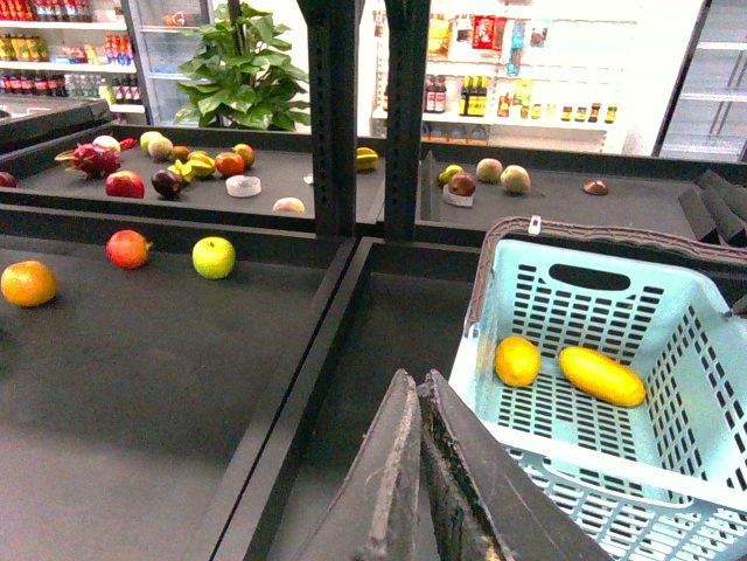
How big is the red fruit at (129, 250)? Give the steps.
Physical size ≈ 8.3 cm
Endpoints: (109, 240), (147, 259)
Apparent size = √((147 - 109)² + (259 - 240)²) = 42 px
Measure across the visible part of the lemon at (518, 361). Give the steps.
Physical size ≈ 7.1 cm
Endpoints: (518, 337), (518, 386)
Apparent size = 386 - 337 = 49 px
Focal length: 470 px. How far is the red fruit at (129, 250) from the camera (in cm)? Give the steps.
Depth = focal length · physical size / apparent size = 470 · 8.3 / 42 = 92.9 cm
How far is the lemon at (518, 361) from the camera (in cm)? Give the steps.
Depth = focal length · physical size / apparent size = 470 · 7.1 / 49 = 68.1 cm
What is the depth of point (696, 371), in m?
0.542
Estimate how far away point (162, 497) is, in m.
0.526
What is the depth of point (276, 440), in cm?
52.6
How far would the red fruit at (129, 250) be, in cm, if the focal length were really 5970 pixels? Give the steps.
Depth = focal length · physical size / apparent size = 5970 · 8.3 / 42 = 1179.8 cm
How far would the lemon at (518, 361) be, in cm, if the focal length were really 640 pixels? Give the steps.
Depth = focal length · physical size / apparent size = 640 · 7.1 / 49 = 92.7 cm
